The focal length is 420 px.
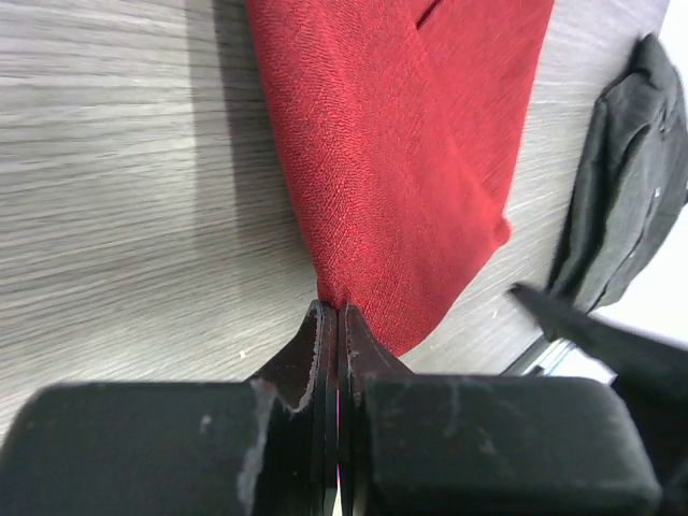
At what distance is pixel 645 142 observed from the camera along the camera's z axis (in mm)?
432

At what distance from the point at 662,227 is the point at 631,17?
0.314m

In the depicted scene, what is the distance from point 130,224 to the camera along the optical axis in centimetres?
13.3

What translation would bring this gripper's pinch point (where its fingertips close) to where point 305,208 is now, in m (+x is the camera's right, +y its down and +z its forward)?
(-0.012, -0.038, 0.011)

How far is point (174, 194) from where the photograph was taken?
141 millimetres

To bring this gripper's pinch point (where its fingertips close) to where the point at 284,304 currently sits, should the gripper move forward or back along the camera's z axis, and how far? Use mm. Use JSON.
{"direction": "forward", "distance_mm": 45}

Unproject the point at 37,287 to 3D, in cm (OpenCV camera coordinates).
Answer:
(-8.8, 0.8, 12.0)

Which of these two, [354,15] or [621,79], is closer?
[354,15]

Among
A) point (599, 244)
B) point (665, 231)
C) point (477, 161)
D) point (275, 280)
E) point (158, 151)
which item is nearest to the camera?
point (158, 151)

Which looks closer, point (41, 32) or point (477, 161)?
point (41, 32)

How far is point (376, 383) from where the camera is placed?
0.036 metres

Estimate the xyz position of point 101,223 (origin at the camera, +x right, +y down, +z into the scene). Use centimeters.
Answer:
(-7.4, -1.1, 12.7)

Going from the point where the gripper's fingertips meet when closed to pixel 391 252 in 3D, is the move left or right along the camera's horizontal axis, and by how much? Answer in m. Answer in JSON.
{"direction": "right", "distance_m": 0.025}

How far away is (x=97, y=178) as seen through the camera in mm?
123

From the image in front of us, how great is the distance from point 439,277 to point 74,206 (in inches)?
7.00

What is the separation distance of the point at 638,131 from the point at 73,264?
1.651ft

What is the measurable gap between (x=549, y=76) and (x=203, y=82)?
298 mm

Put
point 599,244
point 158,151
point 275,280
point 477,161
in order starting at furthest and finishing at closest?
1. point 599,244
2. point 477,161
3. point 275,280
4. point 158,151

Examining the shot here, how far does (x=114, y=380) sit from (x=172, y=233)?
0.179 ft

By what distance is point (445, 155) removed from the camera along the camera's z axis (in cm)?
23.9

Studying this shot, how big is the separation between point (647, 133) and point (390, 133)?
1.231ft

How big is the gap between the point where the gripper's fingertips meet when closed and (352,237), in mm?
35

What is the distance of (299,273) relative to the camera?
195mm

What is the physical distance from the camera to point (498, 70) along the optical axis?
0.253m

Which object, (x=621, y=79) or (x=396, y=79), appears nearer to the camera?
(x=396, y=79)

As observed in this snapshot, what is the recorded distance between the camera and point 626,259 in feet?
1.828

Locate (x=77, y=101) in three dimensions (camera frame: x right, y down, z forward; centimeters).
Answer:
(-7.3, -4.3, 11.4)
